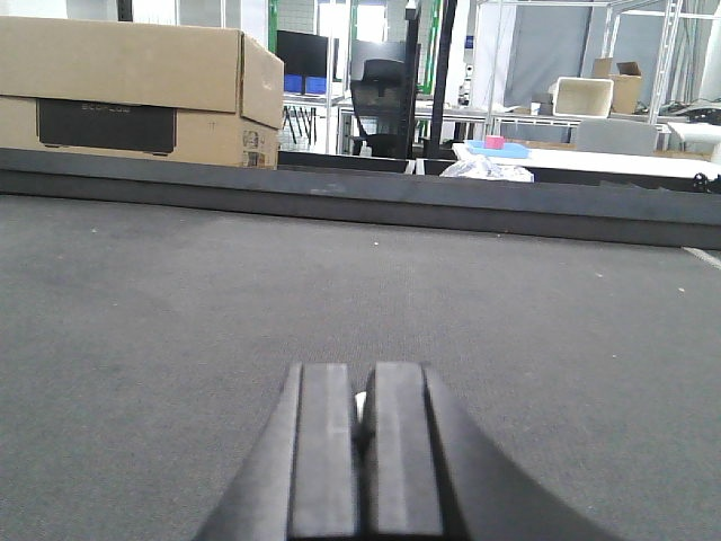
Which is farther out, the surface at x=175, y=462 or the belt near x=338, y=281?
The belt near x=338, y=281, I'd say.
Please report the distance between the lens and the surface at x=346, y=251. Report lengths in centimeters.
Estimated at 76.6 centimetres.
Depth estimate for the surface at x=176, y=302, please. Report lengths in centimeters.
Around 57.6 centimetres.
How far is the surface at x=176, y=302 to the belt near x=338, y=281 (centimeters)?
The distance is about 18.4 centimetres.
